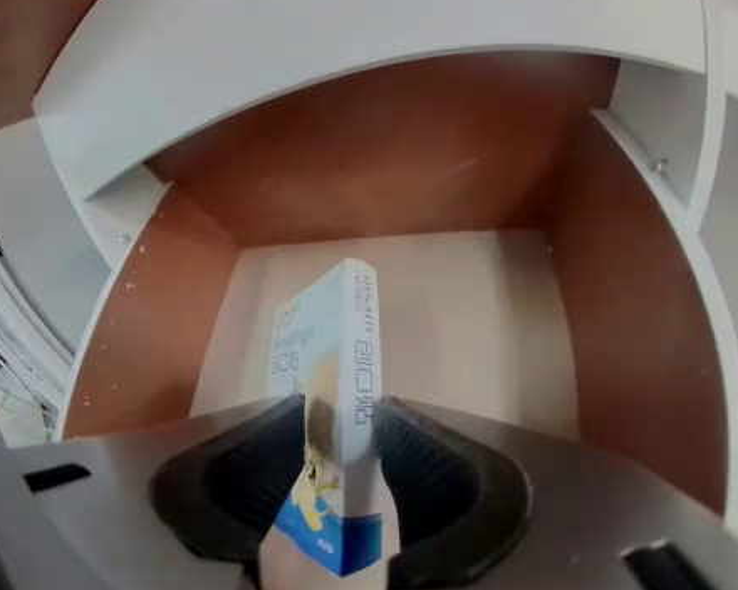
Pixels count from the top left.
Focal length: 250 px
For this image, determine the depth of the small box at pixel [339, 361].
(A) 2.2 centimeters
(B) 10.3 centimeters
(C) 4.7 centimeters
B
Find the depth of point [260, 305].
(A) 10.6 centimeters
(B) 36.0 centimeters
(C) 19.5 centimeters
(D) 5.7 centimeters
C
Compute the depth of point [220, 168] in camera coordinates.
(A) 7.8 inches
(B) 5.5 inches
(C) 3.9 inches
B
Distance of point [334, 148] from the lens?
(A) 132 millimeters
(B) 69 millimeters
A
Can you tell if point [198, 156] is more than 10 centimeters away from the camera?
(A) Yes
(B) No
A
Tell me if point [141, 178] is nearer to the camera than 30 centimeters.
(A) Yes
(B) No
A
